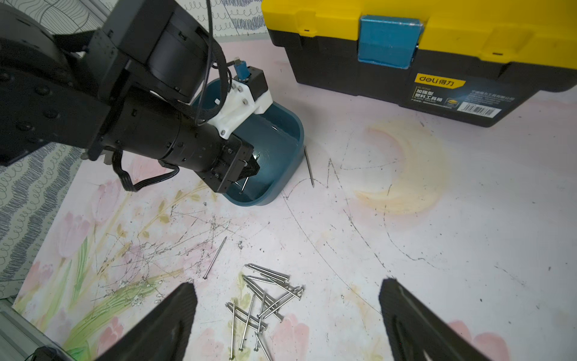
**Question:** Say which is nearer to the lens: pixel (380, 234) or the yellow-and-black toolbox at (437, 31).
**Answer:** The yellow-and-black toolbox at (437, 31) is the nearer one.

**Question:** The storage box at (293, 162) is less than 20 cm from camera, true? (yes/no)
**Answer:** No.

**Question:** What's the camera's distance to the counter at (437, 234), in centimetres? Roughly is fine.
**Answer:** Roughly 28 cm.

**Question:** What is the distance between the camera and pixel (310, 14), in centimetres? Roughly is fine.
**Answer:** Close to 26 cm.

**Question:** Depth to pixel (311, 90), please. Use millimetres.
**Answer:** Estimated at 406 mm.

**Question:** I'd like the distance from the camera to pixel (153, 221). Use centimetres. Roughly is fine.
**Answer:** Roughly 42 cm from the viewpoint.

